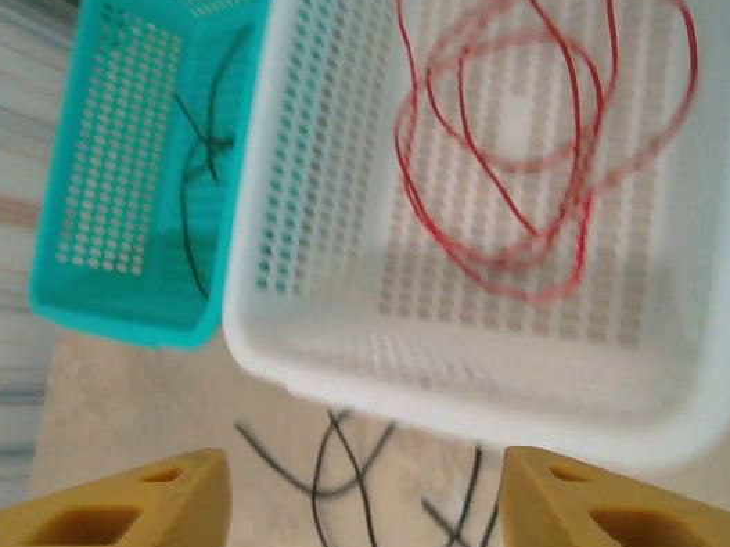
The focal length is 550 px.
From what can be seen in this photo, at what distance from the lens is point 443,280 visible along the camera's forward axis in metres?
0.36

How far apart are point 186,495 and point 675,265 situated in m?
0.27

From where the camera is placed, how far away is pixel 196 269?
0.51m

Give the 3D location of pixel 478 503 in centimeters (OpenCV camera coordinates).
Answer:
(7.0, 14.2, 33.4)

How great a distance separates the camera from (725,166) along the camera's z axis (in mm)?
201

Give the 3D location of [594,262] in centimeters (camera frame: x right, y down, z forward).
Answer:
(13.1, -0.6, 31.0)

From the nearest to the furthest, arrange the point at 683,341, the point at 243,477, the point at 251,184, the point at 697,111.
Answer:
the point at 683,341
the point at 697,111
the point at 251,184
the point at 243,477

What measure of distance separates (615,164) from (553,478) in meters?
0.28

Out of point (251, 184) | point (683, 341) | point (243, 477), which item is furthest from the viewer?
point (243, 477)

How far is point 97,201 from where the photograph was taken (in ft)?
1.70

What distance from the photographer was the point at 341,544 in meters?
0.39

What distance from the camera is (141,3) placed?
53.3 cm

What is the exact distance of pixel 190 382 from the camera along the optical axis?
1.645 ft

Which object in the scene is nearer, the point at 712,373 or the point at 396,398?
the point at 712,373

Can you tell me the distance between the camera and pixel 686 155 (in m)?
0.28

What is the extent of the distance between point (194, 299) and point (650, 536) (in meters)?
0.47

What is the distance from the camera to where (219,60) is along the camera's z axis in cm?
54.4

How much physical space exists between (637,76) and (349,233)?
0.20 m

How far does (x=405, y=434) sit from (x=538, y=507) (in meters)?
0.30

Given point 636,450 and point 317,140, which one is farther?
point 317,140

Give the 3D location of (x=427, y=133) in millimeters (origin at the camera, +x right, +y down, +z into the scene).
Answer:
(44, -99, 386)

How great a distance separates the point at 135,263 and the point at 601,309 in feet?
1.43

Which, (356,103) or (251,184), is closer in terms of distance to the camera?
(251,184)
